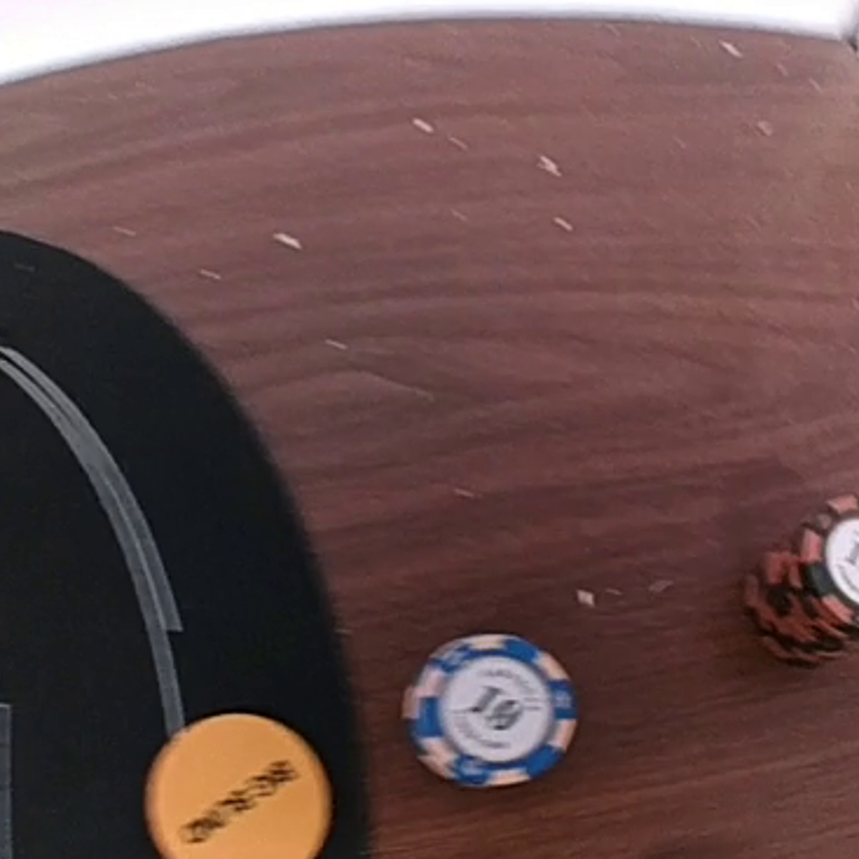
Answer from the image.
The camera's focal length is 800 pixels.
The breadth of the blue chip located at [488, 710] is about 1.8 inches.
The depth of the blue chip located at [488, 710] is 7.9 inches.
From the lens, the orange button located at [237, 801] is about 7.5 inches away.
